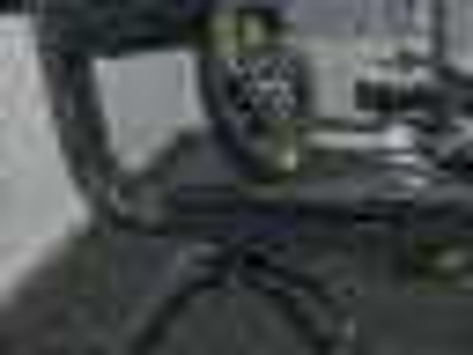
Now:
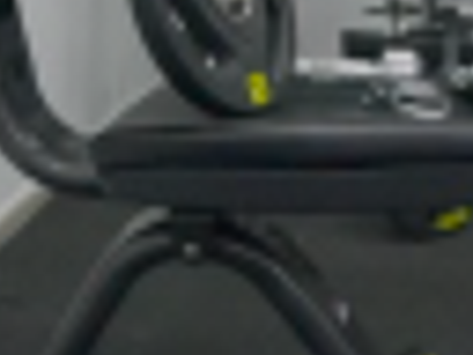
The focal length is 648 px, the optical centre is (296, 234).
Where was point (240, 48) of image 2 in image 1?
[276, 127]
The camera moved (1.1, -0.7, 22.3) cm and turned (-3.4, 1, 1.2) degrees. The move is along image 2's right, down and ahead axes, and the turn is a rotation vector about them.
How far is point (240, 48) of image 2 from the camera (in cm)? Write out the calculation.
Match in image 1: (276, 127)
Lens distortion: too large to triangulate
Estimated depth ~ 62.5 cm
